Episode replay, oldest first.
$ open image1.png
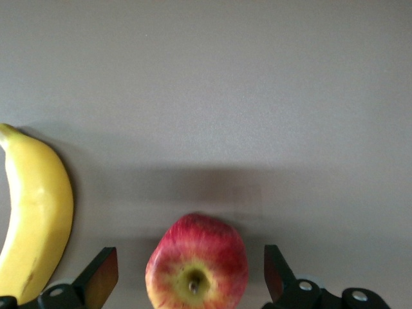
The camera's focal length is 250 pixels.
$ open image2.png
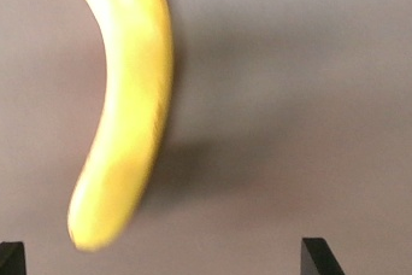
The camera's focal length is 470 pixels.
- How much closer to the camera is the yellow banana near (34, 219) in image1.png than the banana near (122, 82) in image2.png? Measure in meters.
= 0.054
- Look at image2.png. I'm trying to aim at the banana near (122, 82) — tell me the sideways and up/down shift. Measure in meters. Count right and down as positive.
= -0.027, -0.051
